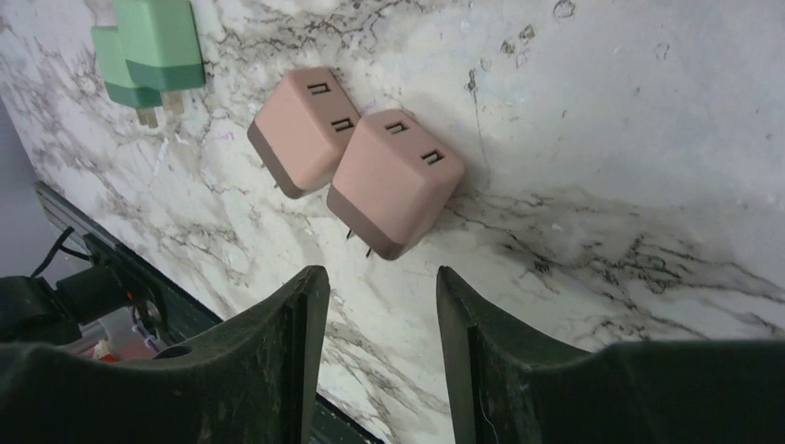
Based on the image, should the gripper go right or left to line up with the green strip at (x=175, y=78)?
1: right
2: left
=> 2
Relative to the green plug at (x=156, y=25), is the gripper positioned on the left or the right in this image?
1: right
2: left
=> 1
